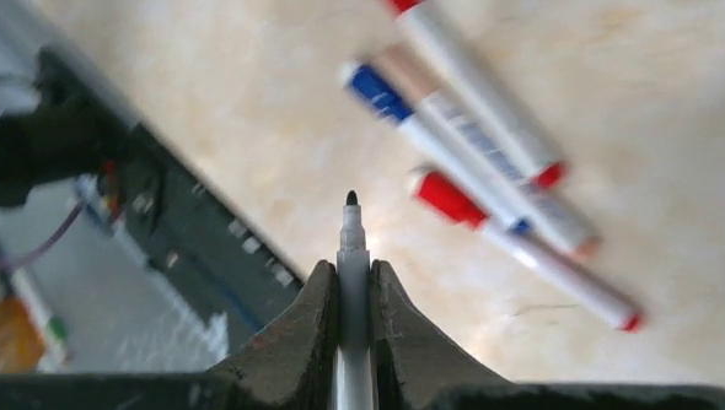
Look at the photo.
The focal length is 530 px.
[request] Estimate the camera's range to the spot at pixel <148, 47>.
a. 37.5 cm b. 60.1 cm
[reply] a. 37.5 cm
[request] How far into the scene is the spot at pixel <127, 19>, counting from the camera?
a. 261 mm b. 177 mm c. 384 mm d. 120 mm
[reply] c. 384 mm
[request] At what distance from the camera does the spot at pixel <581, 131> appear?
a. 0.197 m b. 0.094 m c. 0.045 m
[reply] a. 0.197 m
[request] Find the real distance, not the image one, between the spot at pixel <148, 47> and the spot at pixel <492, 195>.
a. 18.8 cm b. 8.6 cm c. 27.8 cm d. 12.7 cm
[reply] c. 27.8 cm
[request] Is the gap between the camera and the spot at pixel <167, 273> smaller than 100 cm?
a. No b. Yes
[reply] b. Yes
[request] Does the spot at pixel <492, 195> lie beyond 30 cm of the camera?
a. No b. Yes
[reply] a. No
